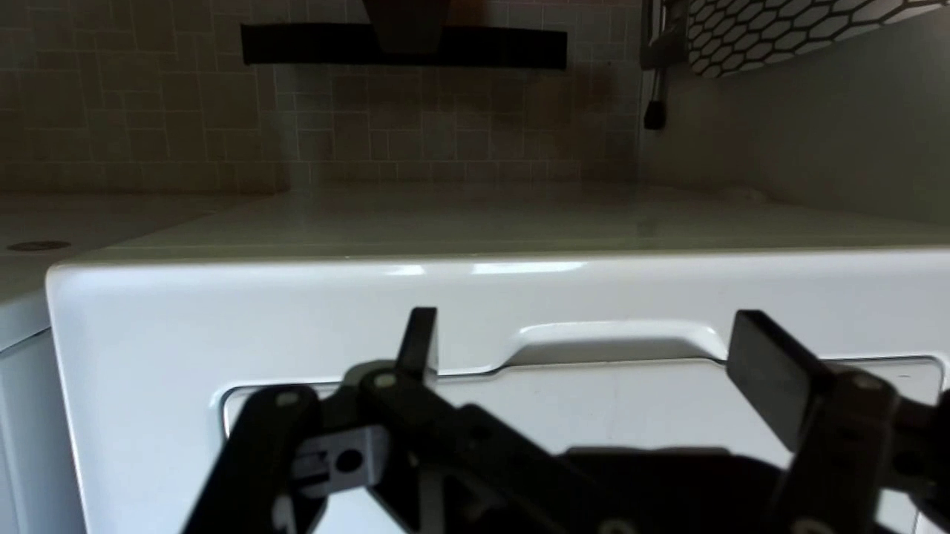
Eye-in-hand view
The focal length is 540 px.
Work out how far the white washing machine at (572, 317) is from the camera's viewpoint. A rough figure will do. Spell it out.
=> three hundred fifty-five millimetres
